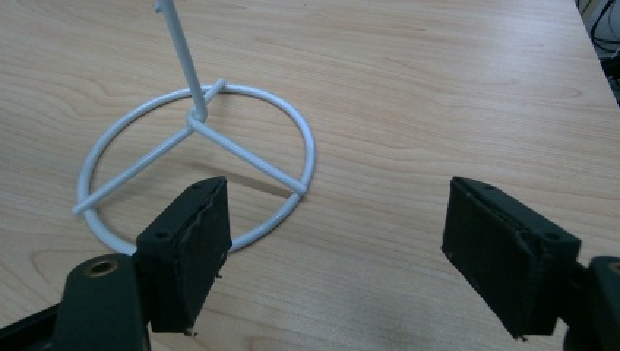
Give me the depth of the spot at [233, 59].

26.1 cm.

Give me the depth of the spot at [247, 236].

15.4 cm.

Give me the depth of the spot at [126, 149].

19.8 cm.

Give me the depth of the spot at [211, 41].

28.0 cm.

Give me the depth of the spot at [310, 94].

22.9 cm.

